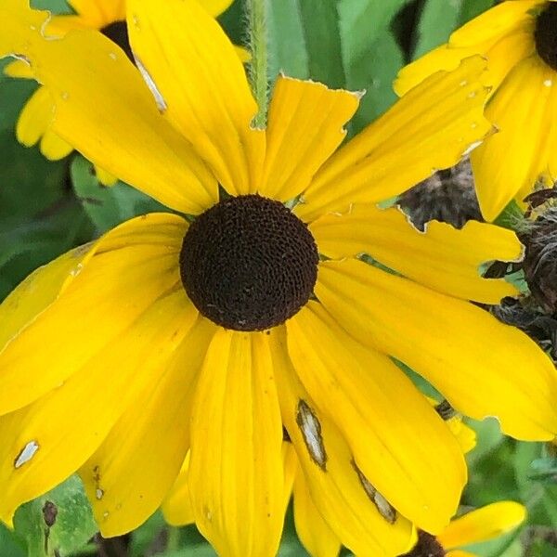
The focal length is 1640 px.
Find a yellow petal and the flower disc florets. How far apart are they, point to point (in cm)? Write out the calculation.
Yellow petal: pixel (380, 419), depth ≈ 19.5 cm
Flower disc florets: pixel (249, 263), depth ≈ 18.4 cm
Offset in the image plane ≈ 2.4 cm
Depth offset = 19.5 − 18.4 = 1.1 cm
Distance = √(offset in the image plane² + depth offset²) = √(2.4² + 1.1²) = 2.6 cm
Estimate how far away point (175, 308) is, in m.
0.195
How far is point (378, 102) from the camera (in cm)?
26.3
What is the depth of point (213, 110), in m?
0.180
